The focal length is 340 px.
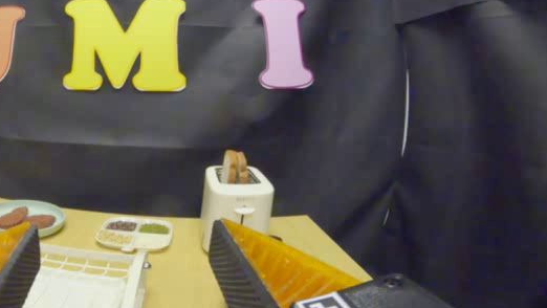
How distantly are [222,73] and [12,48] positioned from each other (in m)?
0.623

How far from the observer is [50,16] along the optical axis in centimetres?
71.7

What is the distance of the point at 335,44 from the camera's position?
0.987 metres

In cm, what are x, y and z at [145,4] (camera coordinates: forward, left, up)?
(80.5, 33.2, 47.8)

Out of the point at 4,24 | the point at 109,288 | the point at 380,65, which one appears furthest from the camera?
the point at 380,65

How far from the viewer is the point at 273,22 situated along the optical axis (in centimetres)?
92.2

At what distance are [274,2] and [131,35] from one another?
0.443m

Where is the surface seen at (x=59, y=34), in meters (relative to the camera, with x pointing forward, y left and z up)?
(0.737, 0.577, 0.380)

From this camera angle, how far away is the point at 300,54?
0.959m

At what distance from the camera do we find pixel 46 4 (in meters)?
0.704

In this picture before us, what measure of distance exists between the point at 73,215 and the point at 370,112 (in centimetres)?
91.4

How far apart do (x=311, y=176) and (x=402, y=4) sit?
0.691m

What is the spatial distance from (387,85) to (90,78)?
2.988ft

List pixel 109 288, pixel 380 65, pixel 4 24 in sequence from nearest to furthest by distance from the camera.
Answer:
1. pixel 109 288
2. pixel 4 24
3. pixel 380 65

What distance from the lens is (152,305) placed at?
0.431 m

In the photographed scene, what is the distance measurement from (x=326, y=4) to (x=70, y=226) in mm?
1002

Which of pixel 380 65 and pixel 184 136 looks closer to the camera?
pixel 184 136

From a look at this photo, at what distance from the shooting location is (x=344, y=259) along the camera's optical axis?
66.6cm

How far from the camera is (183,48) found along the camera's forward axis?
2.820ft

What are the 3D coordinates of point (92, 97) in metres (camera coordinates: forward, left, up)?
(0.803, 0.484, 0.173)

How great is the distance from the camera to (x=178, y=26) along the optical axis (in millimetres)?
845

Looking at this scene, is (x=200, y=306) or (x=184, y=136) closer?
(x=200, y=306)

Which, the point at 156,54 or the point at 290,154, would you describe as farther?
the point at 290,154
